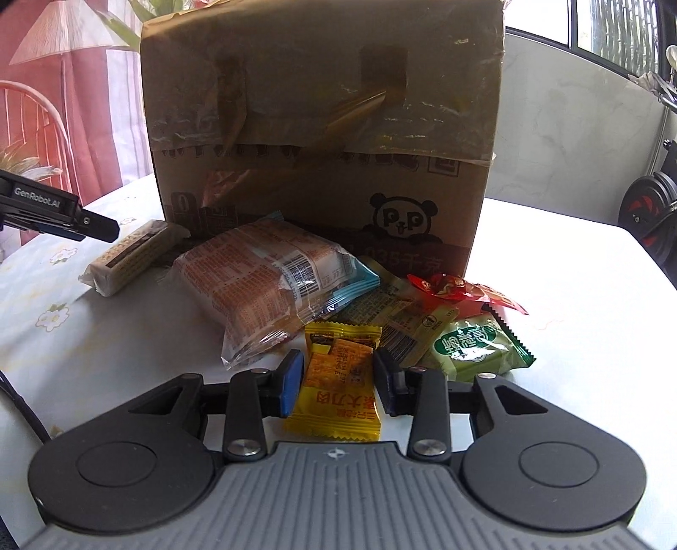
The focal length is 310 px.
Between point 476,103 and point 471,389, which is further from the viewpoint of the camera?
point 476,103

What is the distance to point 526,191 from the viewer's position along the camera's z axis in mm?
1340

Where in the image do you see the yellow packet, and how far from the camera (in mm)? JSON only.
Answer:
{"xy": [339, 381], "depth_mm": 127}

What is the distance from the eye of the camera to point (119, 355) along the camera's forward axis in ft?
0.558

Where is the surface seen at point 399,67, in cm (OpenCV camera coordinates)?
(3.7, -12.7, 15.4)

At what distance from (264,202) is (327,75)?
0.365ft

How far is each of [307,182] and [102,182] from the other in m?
0.545

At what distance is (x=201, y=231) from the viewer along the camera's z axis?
28.2cm

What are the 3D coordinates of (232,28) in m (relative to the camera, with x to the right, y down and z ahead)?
(-0.073, -0.177, 0.159)

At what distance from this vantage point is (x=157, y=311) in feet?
0.678

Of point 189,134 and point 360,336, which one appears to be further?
point 189,134

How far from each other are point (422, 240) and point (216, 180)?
0.152m

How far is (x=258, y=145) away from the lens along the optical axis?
0.680 feet

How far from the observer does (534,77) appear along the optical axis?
1.005m

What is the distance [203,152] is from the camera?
0.231 metres

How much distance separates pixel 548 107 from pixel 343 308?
1.556 meters

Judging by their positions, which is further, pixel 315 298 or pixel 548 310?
pixel 548 310

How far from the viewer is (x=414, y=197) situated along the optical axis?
0.203m
